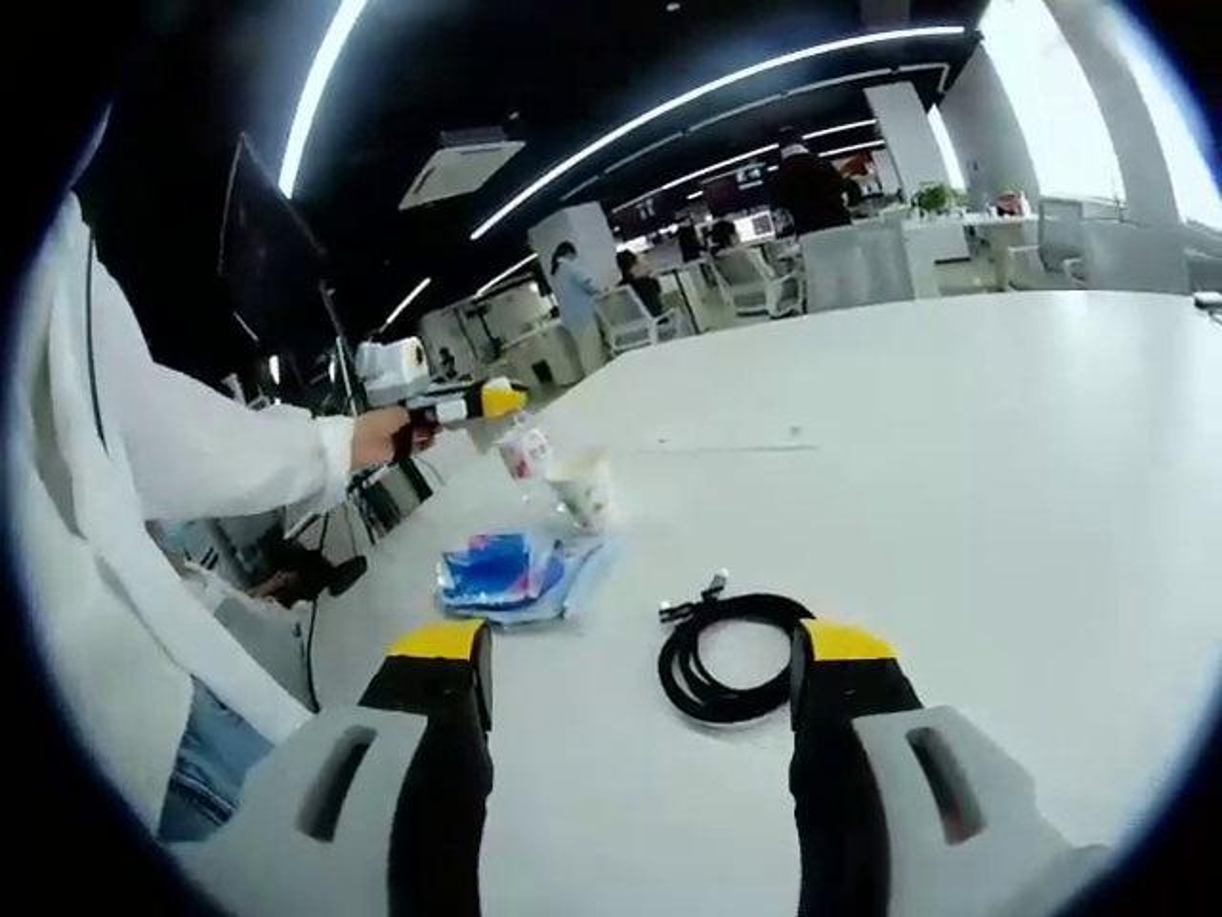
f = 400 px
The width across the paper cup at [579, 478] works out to 0.2 feet.
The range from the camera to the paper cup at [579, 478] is 1.3 feet.
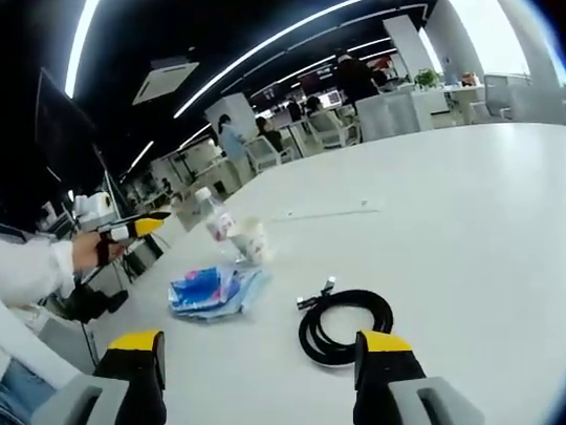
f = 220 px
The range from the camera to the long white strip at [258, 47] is 10.4 feet.
